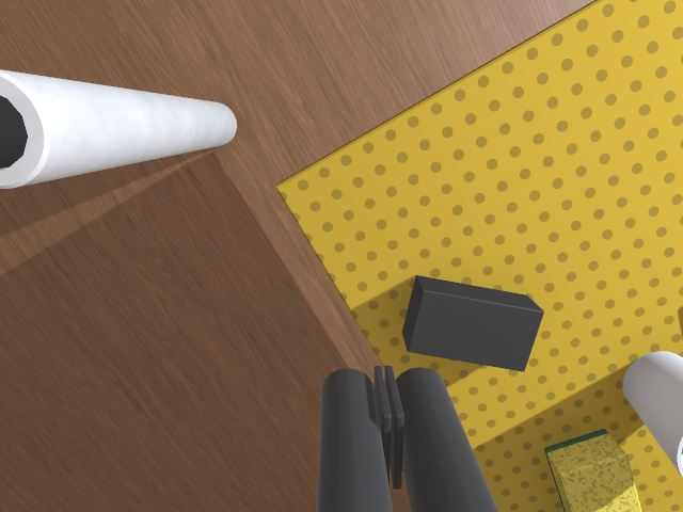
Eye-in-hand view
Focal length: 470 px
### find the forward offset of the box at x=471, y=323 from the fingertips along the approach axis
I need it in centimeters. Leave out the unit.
25.8

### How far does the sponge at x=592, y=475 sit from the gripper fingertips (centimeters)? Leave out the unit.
42.2

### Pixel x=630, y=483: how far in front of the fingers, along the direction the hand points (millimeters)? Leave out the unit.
255

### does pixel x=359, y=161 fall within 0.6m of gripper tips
Yes.

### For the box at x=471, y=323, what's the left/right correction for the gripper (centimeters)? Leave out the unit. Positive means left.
-10.1

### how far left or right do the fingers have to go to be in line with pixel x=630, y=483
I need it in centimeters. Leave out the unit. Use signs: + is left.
-25.8

